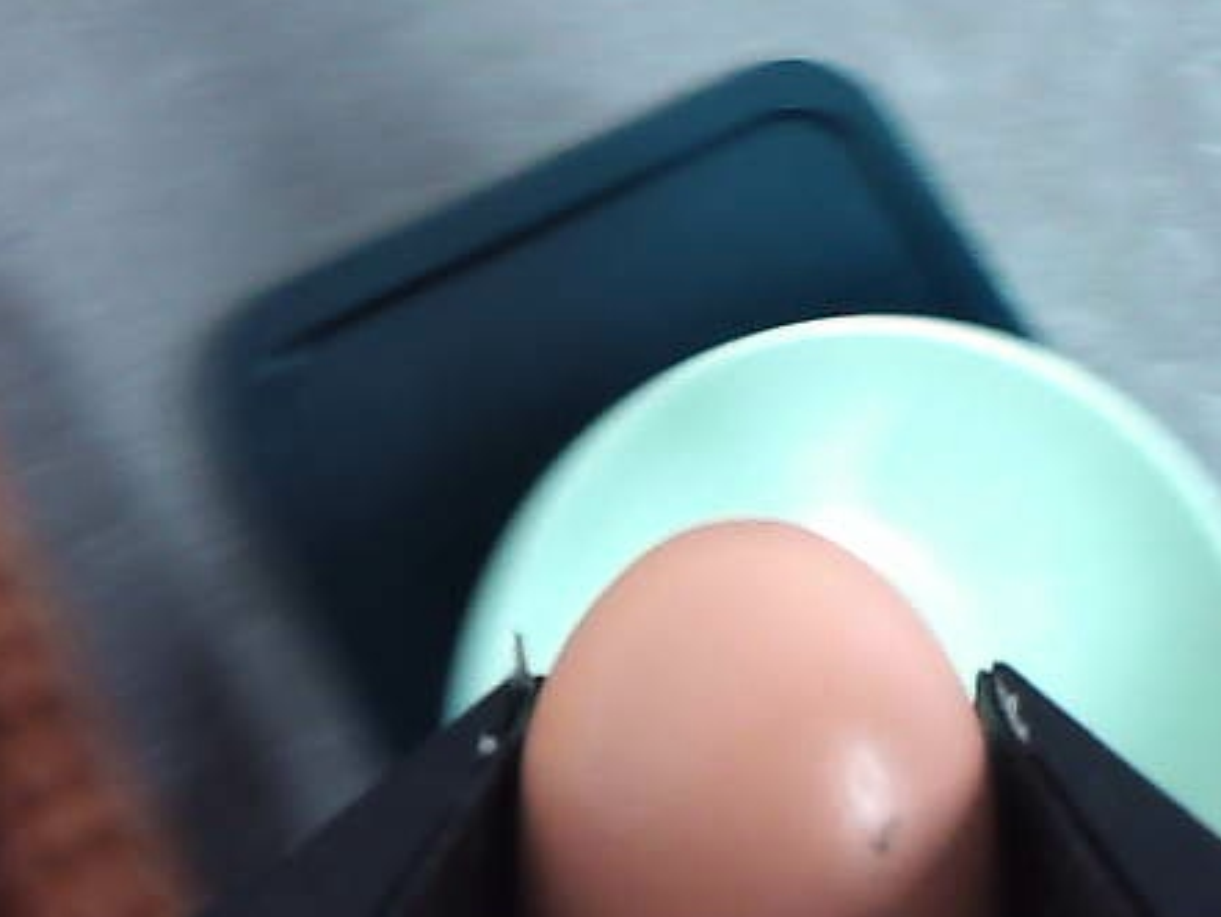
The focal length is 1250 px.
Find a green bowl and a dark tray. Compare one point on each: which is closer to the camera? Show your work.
Green bowl: pixel (1095, 520), depth ≈ 23.9 cm
Dark tray: pixel (540, 327), depth ≈ 27.6 cm
Compare the depths: 23.9 < 27.6
Closer to the camera: green bowl
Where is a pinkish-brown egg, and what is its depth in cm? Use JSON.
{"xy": [763, 824], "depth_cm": 9.5}
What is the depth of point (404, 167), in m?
0.287
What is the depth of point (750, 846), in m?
0.095
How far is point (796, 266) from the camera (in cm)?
29.0
